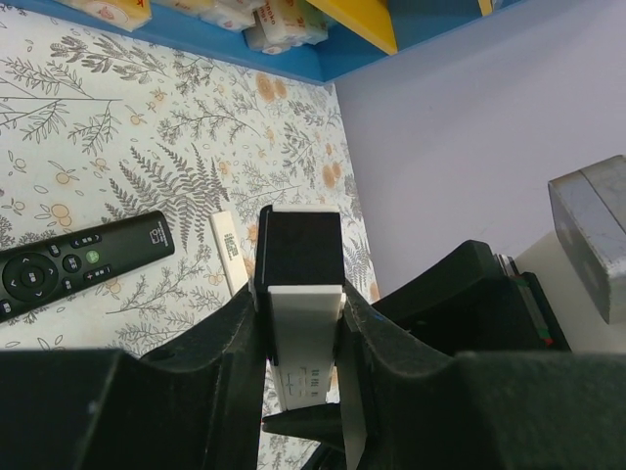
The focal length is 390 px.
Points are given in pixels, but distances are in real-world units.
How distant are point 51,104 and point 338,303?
276 mm

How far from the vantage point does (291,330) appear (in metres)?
0.12

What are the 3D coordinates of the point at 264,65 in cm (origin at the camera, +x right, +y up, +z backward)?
(-5.3, 22.6, -49.8)

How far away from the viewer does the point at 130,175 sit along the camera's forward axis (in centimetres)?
31.6

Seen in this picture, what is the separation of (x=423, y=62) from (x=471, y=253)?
0.62 metres

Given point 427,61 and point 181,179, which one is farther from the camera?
point 427,61

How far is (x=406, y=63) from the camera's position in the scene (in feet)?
2.27

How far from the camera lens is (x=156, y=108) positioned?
350mm

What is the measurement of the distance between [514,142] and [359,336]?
2.181 ft

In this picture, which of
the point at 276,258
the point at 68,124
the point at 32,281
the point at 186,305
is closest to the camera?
the point at 276,258

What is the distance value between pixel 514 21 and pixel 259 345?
71.0 centimetres

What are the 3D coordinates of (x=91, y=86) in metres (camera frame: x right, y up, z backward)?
(-0.168, 0.119, -0.298)

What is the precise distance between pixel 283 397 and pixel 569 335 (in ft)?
0.40

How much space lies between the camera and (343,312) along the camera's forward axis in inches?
4.20

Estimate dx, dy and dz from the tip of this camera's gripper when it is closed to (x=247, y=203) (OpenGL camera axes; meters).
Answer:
(-0.065, 0.059, -0.293)

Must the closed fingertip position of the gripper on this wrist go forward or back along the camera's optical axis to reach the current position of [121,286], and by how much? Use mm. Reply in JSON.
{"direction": "forward", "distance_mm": 144}

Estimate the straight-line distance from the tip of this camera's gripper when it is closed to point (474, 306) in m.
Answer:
0.09

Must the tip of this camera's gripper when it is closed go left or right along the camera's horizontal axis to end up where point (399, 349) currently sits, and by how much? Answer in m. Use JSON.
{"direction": "right", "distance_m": 0.021}

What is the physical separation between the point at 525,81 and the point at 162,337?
64.8cm

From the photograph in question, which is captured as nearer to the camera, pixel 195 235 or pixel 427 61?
pixel 195 235

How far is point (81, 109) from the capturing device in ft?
0.94

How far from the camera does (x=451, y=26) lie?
0.55m

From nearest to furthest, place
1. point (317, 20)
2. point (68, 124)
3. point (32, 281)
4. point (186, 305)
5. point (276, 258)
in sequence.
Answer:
point (276, 258) → point (32, 281) → point (68, 124) → point (186, 305) → point (317, 20)

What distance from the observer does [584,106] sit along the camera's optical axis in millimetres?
579

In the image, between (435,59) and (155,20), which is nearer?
(155,20)

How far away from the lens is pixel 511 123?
0.63m

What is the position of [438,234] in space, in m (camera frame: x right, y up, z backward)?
(0.250, 0.008, -0.718)
